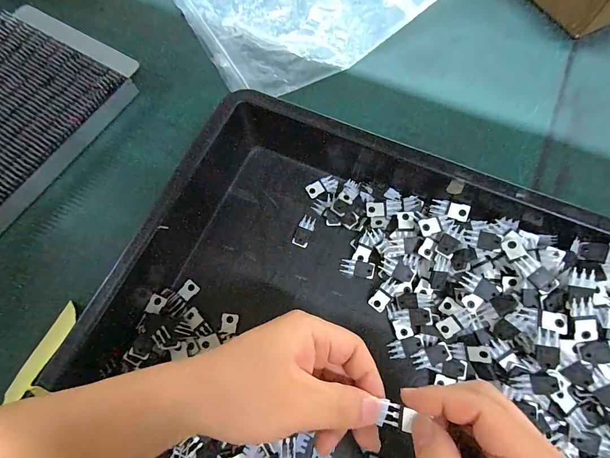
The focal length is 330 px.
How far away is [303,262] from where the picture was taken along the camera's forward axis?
33.9cm

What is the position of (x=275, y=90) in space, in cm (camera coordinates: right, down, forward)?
(-3.7, -17.4, 41.4)

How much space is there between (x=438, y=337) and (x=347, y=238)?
12.6cm

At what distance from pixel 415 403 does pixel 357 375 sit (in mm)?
37

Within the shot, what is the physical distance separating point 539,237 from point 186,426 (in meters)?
0.32

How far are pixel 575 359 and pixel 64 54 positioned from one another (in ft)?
2.05

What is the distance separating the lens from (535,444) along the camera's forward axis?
160 mm

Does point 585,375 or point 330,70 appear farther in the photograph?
point 330,70

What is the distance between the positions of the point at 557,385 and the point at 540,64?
1.290ft

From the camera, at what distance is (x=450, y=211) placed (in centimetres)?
31.3

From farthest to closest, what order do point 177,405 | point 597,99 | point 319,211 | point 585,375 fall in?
point 597,99, point 319,211, point 585,375, point 177,405

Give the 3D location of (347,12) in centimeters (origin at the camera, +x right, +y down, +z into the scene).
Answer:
(5.8, -29.9, 45.5)

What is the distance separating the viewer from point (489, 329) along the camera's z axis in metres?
0.28

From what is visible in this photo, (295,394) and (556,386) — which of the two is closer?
(295,394)

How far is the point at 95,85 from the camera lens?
1.295ft

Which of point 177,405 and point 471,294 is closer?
point 177,405

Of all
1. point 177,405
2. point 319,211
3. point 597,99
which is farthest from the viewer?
point 597,99

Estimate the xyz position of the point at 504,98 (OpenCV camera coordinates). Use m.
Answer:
(0.250, -0.164, 0.413)

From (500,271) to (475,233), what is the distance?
1.56 inches

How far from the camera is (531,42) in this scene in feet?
1.45

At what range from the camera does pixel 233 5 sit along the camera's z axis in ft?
1.58

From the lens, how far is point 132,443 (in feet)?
0.59

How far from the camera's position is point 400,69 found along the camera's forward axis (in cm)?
43.0
